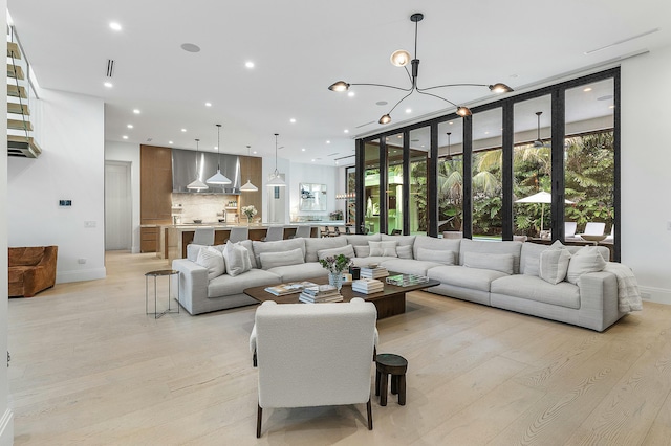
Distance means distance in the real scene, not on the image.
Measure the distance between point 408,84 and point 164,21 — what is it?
3572 millimetres

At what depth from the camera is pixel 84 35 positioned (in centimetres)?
402

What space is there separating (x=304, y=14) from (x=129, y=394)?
12.5 feet

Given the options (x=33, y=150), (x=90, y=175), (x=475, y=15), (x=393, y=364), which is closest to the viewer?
(x=393, y=364)

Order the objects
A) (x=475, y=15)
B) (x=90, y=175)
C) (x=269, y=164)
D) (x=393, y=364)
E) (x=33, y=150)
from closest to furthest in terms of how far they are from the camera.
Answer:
1. (x=393, y=364)
2. (x=475, y=15)
3. (x=33, y=150)
4. (x=90, y=175)
5. (x=269, y=164)

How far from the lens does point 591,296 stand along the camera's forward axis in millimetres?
3508

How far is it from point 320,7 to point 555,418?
4.00 m

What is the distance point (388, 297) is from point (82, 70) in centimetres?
551

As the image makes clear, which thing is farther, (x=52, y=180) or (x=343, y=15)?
(x=52, y=180)

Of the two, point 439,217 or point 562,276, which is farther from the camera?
point 439,217

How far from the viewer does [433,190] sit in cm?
719

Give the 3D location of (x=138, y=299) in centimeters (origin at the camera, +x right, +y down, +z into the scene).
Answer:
(-279, 109, 477)

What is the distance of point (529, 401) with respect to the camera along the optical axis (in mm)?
2230

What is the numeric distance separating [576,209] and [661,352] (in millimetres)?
3088

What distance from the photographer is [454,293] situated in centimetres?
477

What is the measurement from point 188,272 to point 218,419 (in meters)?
2.32

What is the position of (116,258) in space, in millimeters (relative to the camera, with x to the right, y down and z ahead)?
(-5738, 922, 8828)

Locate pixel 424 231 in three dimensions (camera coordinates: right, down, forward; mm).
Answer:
(2021, 203, 7672)

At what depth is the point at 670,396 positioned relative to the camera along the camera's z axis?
2297 mm

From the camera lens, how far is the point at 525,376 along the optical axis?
101 inches

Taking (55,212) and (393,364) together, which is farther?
(55,212)

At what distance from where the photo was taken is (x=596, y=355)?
2.95 meters

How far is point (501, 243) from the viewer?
5.00 meters
